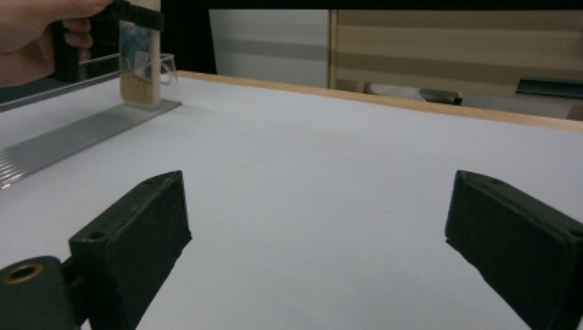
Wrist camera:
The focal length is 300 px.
Question: I need to know if the tray near column 62, row 147 is closer than 60 centimetres to the camera.
Answer: Yep

Question: I need to know if the spot at pixel column 560, row 37 is closer than 200 centimetres to the camera.
Answer: Yep

Question: I need to know if the spot at pixel column 156, row 222 is closer than 6 centimetres to the camera.
Answer: Nope

Question: I need to know if the spot at pixel column 363, row 128 is closer than 20 centimetres to the camera.
Answer: Nope

Question: I need to know if the spot at pixel column 338, row 312 is closer than 13 centimetres to the camera.
Answer: Nope

Question: I need to know if the spot at pixel column 503, row 113 is closer than 20 centimetres to the camera.
Answer: Nope

Question: What's the depth to the spot at pixel column 58, row 30? (in cm) A rough figure will do. Spell it out.
Answer: Thirty-five centimetres

Question: Camera distance of the spot at pixel column 257, row 55? (in cm) A rough figure will do. Spell it out.
Answer: One hundred sixty-eight centimetres

